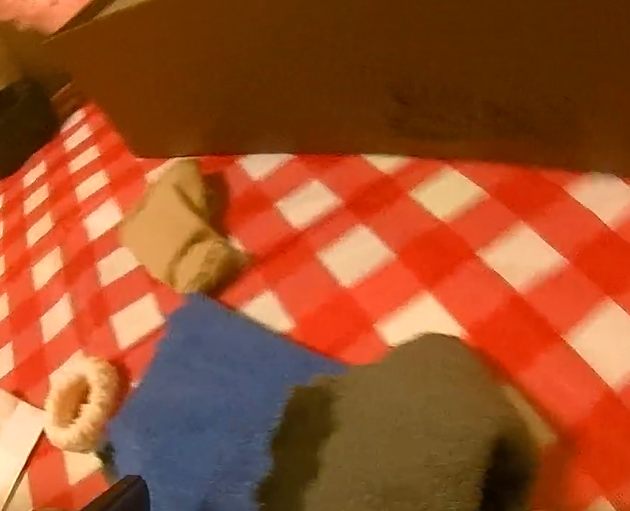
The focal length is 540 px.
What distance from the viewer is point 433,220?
0.798 feet

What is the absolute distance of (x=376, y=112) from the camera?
0.260m

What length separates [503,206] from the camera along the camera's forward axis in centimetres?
23.4

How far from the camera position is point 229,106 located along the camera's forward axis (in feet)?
0.977

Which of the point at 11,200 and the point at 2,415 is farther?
the point at 11,200

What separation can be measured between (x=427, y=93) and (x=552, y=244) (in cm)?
8.6

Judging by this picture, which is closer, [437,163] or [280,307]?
[280,307]

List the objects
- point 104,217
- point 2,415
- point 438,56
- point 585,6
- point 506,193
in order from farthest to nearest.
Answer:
point 104,217 > point 2,415 > point 506,193 > point 438,56 > point 585,6

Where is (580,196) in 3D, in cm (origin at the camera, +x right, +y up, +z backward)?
(11.7, 3.0, -22.1)

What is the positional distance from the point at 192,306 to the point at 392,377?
0.396 feet

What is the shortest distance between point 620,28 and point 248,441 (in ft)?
0.685

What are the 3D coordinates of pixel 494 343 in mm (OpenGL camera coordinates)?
(67, -31, -194)

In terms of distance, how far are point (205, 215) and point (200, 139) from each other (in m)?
0.069

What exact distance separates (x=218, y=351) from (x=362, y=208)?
0.320 feet

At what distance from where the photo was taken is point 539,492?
15.3 centimetres

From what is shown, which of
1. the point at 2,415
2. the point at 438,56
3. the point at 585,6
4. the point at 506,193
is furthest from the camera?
the point at 2,415

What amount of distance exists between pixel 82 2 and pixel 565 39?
427 mm

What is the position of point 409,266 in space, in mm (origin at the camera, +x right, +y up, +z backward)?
(40, -4, -232)

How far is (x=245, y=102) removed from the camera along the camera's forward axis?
0.952ft

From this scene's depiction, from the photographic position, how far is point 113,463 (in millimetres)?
219

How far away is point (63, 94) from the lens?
1.846 feet

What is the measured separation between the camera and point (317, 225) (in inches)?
10.60

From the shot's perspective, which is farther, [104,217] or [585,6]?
[104,217]
